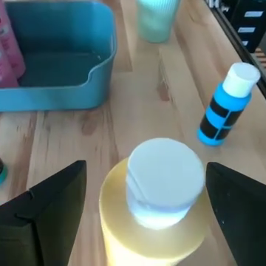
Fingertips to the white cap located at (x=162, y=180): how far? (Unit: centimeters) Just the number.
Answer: 3.2
